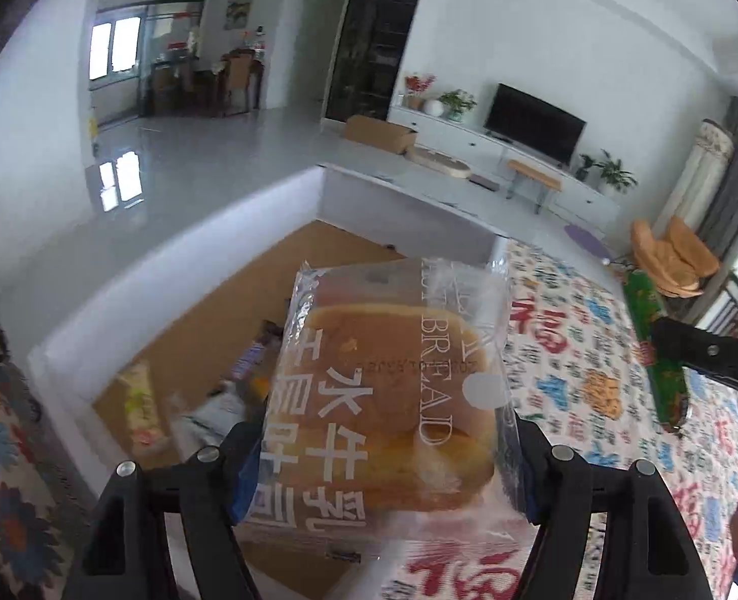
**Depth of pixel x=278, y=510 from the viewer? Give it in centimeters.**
7 cm.

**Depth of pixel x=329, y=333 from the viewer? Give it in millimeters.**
113 mm.

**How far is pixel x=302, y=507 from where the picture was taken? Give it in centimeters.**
7 cm.

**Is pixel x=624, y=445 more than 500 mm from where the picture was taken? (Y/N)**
N.

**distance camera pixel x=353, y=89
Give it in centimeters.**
265 cm.

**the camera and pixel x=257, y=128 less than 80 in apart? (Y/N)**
N.

